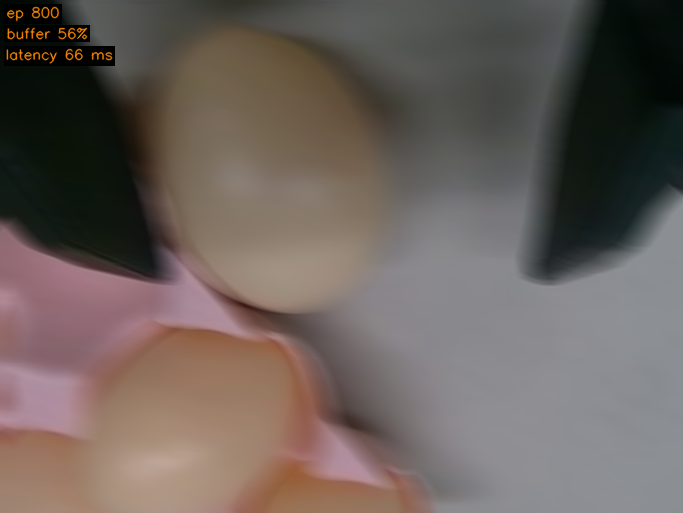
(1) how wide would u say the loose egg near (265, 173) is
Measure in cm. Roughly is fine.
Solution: About 4 cm
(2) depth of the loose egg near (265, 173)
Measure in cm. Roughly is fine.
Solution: About 8 cm
